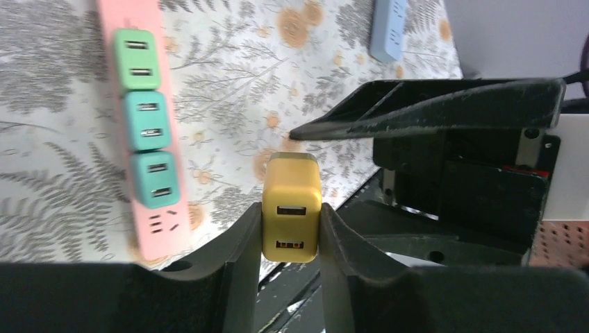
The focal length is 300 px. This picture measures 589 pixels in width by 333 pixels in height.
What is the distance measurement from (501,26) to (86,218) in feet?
2.439

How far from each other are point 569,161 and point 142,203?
26.0 centimetres

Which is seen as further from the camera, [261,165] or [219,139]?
[261,165]

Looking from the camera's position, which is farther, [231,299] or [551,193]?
[551,193]

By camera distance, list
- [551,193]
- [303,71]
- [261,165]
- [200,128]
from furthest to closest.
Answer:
[303,71], [261,165], [200,128], [551,193]

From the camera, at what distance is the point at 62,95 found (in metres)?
0.237

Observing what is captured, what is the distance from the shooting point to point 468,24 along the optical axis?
0.618 metres

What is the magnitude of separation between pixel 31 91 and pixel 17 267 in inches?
10.51

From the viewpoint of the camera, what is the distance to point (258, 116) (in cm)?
34.1

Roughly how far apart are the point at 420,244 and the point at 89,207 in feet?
0.847

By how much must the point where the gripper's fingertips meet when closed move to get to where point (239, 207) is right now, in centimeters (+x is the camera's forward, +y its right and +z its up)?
(18.2, -6.0, -2.3)

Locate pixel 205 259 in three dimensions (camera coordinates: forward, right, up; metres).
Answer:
(0.078, -0.024, -0.023)

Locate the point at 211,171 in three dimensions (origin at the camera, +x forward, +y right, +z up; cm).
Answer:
(31.1, -8.8, -0.1)

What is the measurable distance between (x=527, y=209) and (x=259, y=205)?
0.455ft

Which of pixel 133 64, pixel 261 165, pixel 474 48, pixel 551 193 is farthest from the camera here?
pixel 474 48

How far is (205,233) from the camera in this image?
1.014ft

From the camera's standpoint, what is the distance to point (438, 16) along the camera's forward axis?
1.826 ft

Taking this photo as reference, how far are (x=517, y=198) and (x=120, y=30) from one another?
0.261m

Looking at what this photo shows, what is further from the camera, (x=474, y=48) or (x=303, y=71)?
(x=474, y=48)

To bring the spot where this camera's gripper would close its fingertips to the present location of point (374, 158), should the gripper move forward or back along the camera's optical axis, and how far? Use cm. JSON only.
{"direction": "forward", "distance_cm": 6.8}

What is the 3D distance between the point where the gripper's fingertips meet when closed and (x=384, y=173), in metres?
0.102

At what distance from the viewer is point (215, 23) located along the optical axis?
0.308 m

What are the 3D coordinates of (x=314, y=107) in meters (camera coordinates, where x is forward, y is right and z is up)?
(0.389, 0.024, 0.080)

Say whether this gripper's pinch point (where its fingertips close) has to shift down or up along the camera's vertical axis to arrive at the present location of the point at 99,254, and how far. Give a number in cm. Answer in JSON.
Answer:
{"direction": "down", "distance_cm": 5.5}

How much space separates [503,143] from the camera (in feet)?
0.552

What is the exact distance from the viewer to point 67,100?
9.39 inches

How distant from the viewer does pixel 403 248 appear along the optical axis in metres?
0.169
